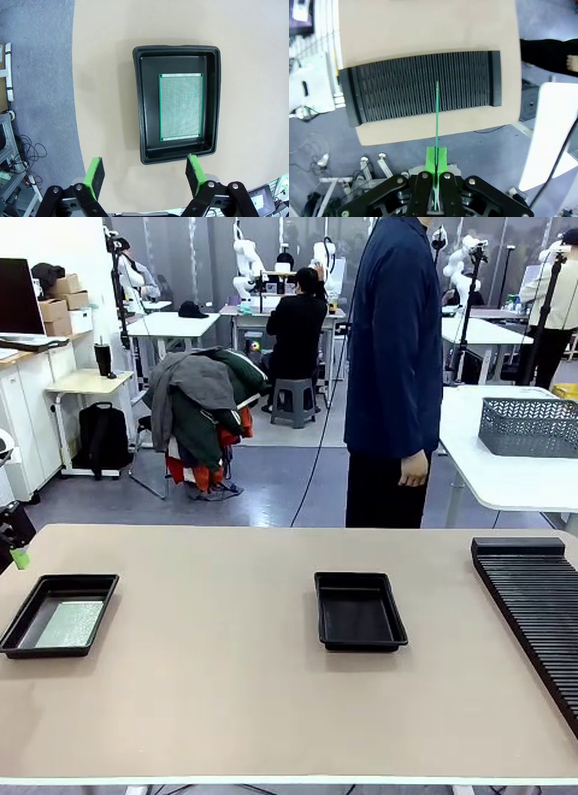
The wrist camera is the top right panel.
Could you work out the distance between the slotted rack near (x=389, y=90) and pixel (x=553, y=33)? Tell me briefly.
The estimated distance from pixel (x=553, y=33) to the slotted rack near (x=389, y=90) is 198.6 cm.
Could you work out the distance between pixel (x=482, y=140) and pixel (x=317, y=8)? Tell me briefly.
The estimated distance from pixel (x=317, y=8) to pixel (x=482, y=140) is 171.9 cm.
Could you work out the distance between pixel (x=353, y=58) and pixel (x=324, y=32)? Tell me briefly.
The estimated distance from pixel (x=324, y=32) to pixel (x=353, y=58) is 26.7 cm.
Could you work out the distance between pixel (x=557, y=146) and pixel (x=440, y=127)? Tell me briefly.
The estimated distance from pixel (x=440, y=127) to pixel (x=557, y=146) is 69.3 cm.
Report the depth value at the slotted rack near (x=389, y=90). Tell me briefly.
Looking through the camera, the slotted rack near (x=389, y=90) is about 46.0 cm away.
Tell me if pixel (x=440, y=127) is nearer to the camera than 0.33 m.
No.
